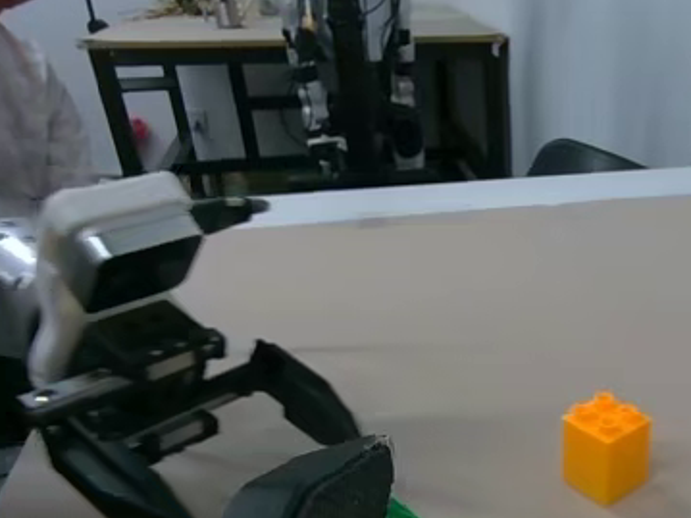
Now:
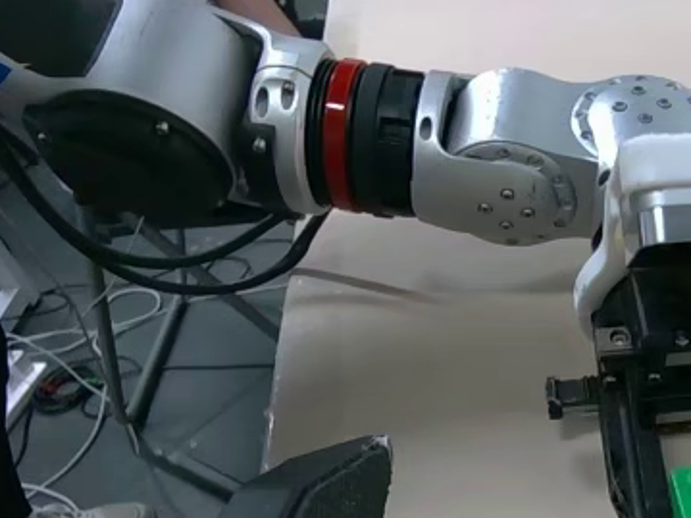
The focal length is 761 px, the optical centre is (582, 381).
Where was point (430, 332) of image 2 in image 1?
out of view
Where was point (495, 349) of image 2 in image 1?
out of view
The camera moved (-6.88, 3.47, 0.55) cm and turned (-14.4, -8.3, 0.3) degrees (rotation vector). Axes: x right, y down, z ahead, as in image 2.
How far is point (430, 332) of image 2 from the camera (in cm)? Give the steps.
Same point in image 1: out of view, so can't triangulate
Depth by eye ≈ 31.4 cm
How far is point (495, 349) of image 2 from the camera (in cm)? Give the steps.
Same point in image 1: out of view, so can't triangulate
Depth by eye ≈ 30.5 cm
